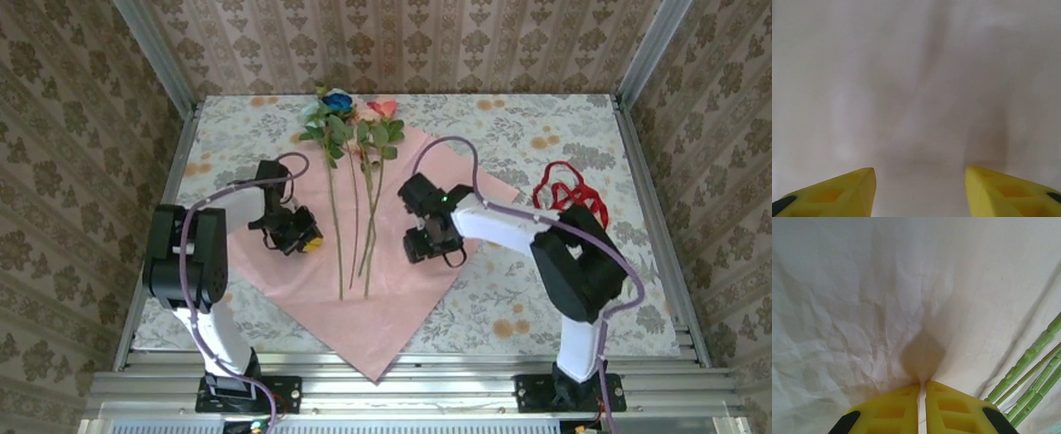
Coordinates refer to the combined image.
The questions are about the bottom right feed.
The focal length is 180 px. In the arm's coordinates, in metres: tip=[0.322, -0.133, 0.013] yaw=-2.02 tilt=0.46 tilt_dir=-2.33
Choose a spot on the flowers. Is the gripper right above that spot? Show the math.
Flowers: at (1023, 361)
Going straight down, the gripper lands at: (921, 390)
Offset right in the picture ≈ 0.082 m
Offset up in the picture ≈ -0.014 m, after correcting for the viewing angle (in raw pixels, the point is above the landing spot)
Picture right, in the arm's axes = (cos(yaw), sin(yaw)) = (cos(-2.02), sin(-2.02)) = (-0.434, -0.901)
Picture up, in the arm's axes = (-sin(yaw), cos(yaw)) = (0.901, -0.434)
Move = offset right × picture right + offset up × picture up = 0.082 × (-0.434, -0.901) + (-0.014) × (0.901, -0.434) = (-0.048, -0.068) m
Goal = tip + move = (0.322, -0.133) + (-0.048, -0.068) = (0.274, -0.201) m
Length of the move = √((-0.048)² + (-0.068)²) = 0.083 m
Lined up (within 0.02 m)? 0.083 ≥ 0.02, so no
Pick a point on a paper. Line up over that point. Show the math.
Paper: at (907, 307)
Going straight down, the gripper lands at: (921, 390)
Offset right in the picture ≈ -0.005 m
Offset up in the picture ≈ 0.051 m
Picture right, in the arm's axes = (cos(yaw), sin(yaw)) = (cos(-2.02), sin(-2.02)) = (-0.434, -0.901)
Picture up, in the arm's axes = (-sin(yaw), cos(yaw)) = (0.901, -0.434)
Move = offset right × picture right + offset up × picture up = -0.005 × (-0.434, -0.901) + 0.051 × (0.901, -0.434) = (0.048, -0.018) m
Goal = tip + move = (0.322, -0.133) + (0.048, -0.018) = (0.370, -0.151) m
Length of the move = √(0.048² + (-0.018)²) = 0.051 m
Lined up before moving (within 0.02 m)? 0.051 ≥ 0.02, so no
